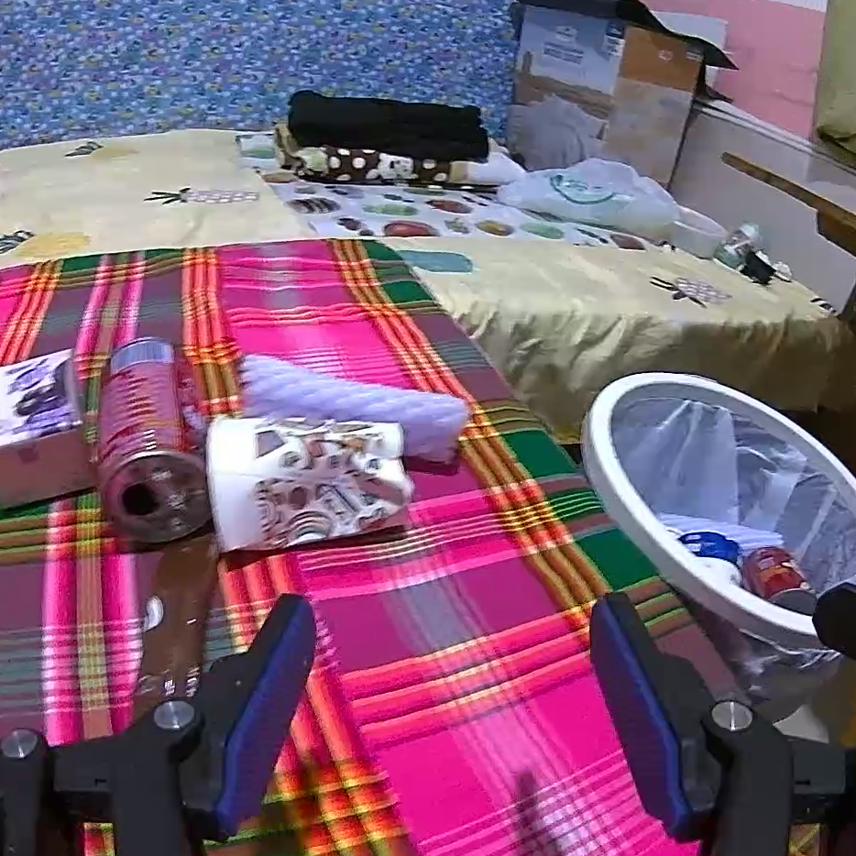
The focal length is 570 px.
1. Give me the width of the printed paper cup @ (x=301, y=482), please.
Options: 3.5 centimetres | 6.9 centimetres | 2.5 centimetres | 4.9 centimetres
4.9 centimetres
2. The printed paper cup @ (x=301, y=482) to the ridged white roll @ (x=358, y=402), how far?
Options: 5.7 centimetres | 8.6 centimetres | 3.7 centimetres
5.7 centimetres
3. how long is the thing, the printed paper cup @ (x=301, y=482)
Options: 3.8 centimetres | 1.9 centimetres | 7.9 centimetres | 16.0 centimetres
7.9 centimetres
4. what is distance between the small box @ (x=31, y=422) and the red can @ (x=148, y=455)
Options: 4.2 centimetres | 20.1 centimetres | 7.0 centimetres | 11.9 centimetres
7.0 centimetres
